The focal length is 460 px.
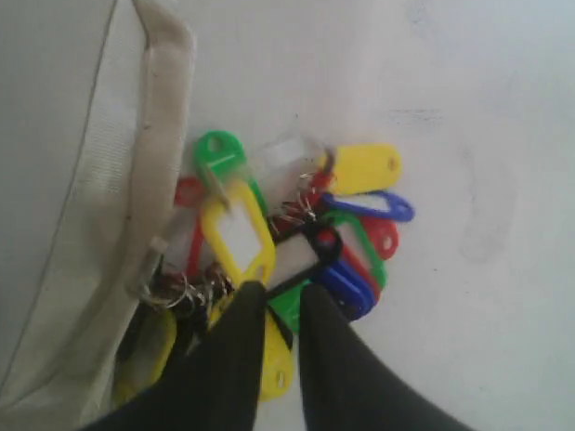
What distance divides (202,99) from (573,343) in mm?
225

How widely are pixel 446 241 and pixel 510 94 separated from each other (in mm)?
81

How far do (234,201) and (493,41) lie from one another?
15.5 cm

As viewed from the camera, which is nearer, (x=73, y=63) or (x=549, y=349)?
(x=73, y=63)

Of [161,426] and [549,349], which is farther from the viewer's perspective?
[549,349]

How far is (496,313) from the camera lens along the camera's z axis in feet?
0.76

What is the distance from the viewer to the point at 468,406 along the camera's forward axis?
0.23 meters

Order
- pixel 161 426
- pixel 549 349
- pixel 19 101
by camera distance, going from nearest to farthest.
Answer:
pixel 161 426
pixel 19 101
pixel 549 349

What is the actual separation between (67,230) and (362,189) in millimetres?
122

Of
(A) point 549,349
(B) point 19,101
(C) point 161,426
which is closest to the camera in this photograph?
(C) point 161,426

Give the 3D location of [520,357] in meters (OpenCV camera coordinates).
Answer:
(0.118, 0.071, 0.237)

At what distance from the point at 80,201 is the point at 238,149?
0.07 metres

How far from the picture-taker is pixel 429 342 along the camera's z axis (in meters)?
0.22

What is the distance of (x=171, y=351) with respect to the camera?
0.606 feet

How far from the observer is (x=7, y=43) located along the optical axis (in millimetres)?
171

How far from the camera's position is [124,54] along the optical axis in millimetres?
181

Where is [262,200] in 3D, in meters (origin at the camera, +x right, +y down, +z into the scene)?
(-0.011, -0.007, 0.194)

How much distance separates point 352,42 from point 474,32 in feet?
0.21

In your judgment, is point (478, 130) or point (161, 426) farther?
point (478, 130)

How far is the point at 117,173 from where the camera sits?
0.18 metres

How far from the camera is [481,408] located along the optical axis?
233mm

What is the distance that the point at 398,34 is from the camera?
0.696 feet

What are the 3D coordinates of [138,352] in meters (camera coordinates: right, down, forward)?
(-0.060, 0.055, 0.189)
